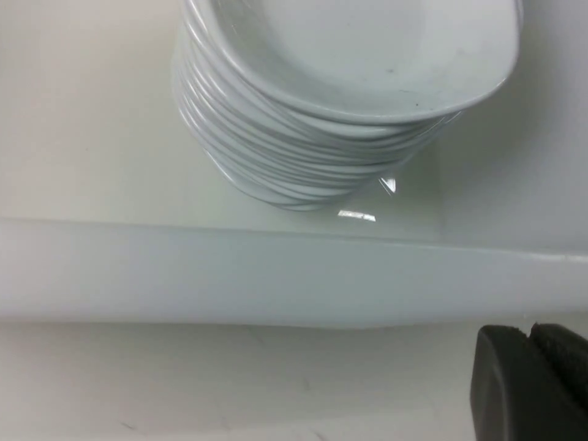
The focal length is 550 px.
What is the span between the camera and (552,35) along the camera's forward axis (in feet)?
0.85

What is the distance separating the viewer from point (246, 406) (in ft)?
0.97

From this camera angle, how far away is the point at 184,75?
0.794 feet

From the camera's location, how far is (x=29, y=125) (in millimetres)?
305

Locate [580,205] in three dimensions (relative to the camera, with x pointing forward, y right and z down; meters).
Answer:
(0.237, 0.124, -0.006)

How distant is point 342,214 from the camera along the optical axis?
0.32 m

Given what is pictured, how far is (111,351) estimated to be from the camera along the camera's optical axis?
0.940 feet

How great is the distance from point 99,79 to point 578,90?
0.25 meters

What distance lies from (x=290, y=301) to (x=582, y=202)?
14.3cm

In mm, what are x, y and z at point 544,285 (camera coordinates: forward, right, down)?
(191, 87, 23)

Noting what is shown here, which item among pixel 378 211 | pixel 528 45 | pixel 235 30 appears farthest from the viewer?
pixel 378 211

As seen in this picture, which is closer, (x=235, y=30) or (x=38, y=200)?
(x=235, y=30)

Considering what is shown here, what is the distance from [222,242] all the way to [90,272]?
4.0cm

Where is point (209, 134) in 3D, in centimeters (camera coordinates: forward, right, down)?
(25.3, -3.8, -3.9)

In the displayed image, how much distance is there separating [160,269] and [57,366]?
14.8 cm

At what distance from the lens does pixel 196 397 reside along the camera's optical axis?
0.29 m

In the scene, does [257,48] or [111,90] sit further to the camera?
[111,90]

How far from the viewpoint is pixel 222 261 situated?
0.572ft

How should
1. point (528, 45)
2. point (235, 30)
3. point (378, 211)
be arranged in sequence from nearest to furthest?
point (235, 30)
point (528, 45)
point (378, 211)

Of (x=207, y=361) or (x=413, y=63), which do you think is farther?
(x=207, y=361)

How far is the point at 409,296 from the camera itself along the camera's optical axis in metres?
0.18

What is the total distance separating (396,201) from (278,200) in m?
0.09

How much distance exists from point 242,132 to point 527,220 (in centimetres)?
14.6
